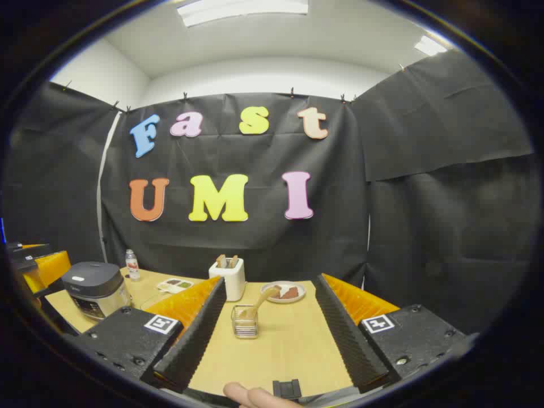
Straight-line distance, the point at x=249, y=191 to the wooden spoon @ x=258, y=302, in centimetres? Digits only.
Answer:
75.2
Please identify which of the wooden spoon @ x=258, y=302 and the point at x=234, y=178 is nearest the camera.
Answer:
wooden spoon @ x=258, y=302
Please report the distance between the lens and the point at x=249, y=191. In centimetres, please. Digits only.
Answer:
107.3
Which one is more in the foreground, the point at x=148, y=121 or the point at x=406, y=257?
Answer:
point at x=406, y=257
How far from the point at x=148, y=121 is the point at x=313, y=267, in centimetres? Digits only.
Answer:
169.3
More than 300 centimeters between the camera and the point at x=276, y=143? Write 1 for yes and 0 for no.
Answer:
0
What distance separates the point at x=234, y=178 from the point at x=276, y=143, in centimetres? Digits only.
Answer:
38.4
